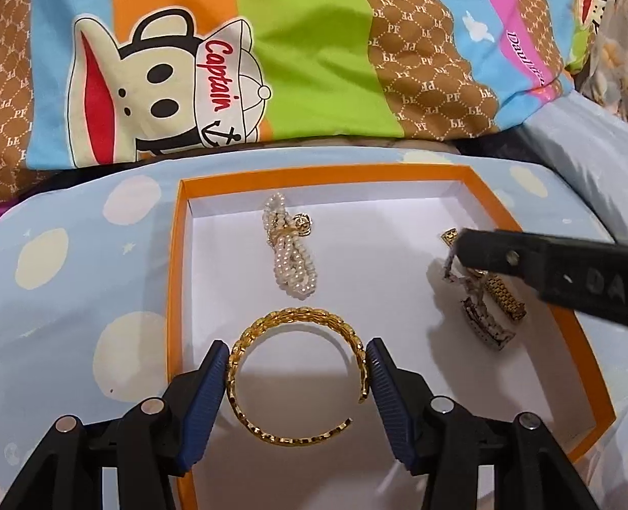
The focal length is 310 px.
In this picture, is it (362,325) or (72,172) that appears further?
(72,172)

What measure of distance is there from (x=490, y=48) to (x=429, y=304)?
43.8 cm

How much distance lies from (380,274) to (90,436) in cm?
15.8

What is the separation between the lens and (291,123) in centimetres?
29.7

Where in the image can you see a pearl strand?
[290, 254]

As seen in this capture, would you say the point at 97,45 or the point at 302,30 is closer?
the point at 97,45

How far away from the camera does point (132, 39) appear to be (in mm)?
202

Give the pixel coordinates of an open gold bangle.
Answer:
(298, 381)

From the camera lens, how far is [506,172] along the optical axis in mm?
277

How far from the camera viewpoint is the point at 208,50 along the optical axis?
25.4 cm

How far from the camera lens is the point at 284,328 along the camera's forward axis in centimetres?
14.8

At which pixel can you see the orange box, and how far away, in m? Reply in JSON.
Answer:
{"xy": [175, 289], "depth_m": 0.126}

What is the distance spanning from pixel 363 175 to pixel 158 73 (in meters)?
0.21

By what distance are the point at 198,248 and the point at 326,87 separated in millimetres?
243

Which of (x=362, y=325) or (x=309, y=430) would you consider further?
(x=362, y=325)

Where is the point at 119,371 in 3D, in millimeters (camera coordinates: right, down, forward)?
(-94, 56, 123)

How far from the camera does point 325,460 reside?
0.363 ft

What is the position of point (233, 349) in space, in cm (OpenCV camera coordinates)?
(-3.4, 4.0, 12.6)

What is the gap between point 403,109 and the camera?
33.5 centimetres

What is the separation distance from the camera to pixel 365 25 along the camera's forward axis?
282mm
